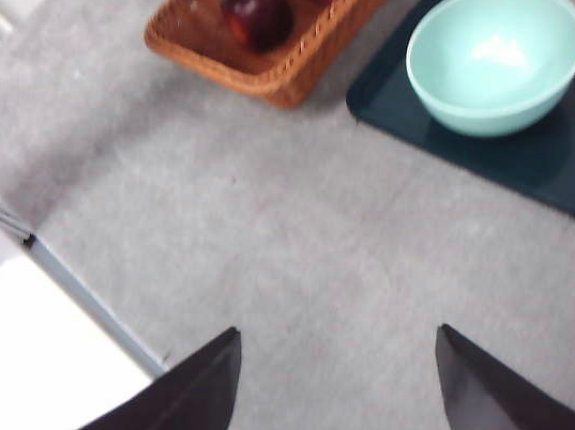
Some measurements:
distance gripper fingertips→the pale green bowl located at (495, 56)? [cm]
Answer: 34.6 cm
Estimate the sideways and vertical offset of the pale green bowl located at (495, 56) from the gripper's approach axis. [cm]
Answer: right 13.0 cm / up 5.9 cm
